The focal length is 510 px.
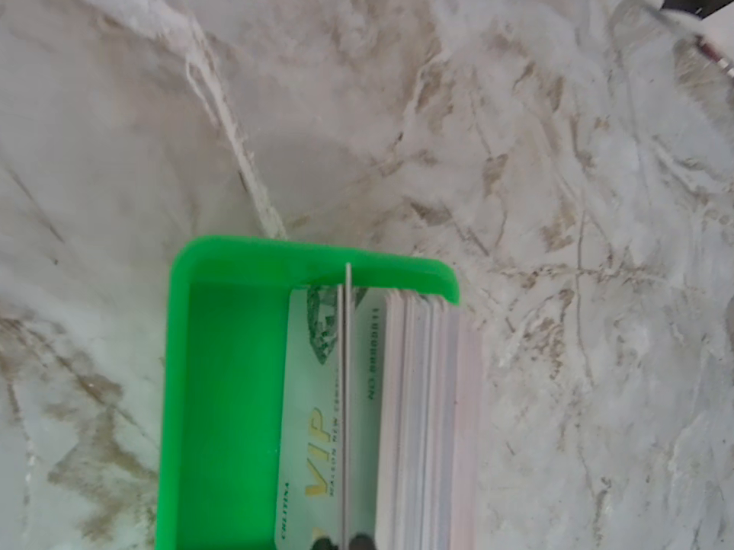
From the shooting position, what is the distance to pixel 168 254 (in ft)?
0.539

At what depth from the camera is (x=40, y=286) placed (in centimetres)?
14.5

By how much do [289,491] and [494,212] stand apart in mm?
145

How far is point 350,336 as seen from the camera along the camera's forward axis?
0.473 ft

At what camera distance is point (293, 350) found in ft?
0.597

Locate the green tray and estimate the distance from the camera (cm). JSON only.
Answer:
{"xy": [225, 453], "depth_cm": 17.4}

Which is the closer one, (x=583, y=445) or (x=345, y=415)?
(x=345, y=415)

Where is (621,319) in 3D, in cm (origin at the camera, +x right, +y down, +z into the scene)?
(14.2, 2.3, 29.4)

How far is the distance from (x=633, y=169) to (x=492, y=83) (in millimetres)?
114

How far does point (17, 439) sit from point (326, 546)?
10.6 centimetres

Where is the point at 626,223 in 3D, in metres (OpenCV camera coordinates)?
(0.146, -0.027, 0.296)

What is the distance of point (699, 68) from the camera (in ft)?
1.107

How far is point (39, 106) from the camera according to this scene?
145 mm

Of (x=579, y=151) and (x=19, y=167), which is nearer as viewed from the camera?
(x=19, y=167)

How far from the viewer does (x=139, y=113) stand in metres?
0.159

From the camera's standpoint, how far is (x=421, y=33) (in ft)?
0.720

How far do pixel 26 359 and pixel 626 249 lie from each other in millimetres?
290

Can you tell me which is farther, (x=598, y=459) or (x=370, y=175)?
(x=598, y=459)

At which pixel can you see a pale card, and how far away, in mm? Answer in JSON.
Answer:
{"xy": [312, 437], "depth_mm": 169}
